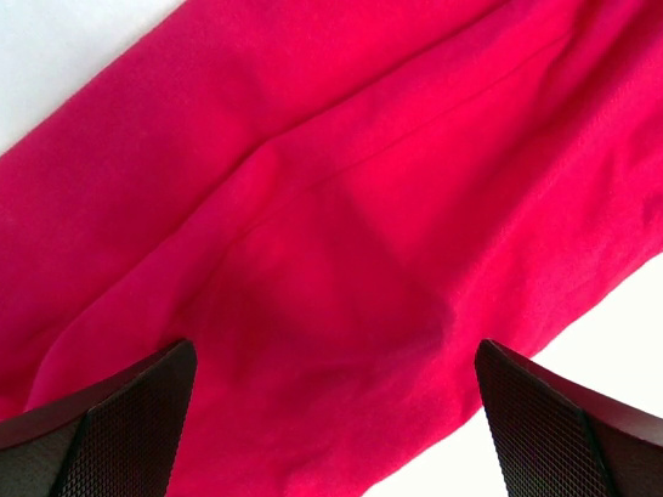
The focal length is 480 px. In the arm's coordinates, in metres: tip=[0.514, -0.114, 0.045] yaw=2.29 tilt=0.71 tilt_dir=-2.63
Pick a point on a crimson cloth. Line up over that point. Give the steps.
Crimson cloth: pixel (334, 193)
Spot straight below the gripper: (325, 338)
Error right in the image ≈ 0.004 m
Error up in the image ≈ 0.048 m
Image right, in the arm's axes = (cos(yaw), sin(yaw)) = (cos(2.29), sin(2.29)) = (-0.659, 0.752)
Image up, in the arm's axes = (-sin(yaw), cos(yaw)) = (-0.752, -0.659)
Move = error right × image right + error up × image up = 0.004 × (-0.659, 0.752) + 0.048 × (-0.752, -0.659) = (-0.039, -0.029) m
Goal = tip + move = (0.514, -0.114) + (-0.039, -0.029) = (0.475, -0.143) m
Length of the move = √((-0.039)² + (-0.029)²) = 0.049 m
Already lined up (within 0.02 m)? 0.049 ≥ 0.02, so no
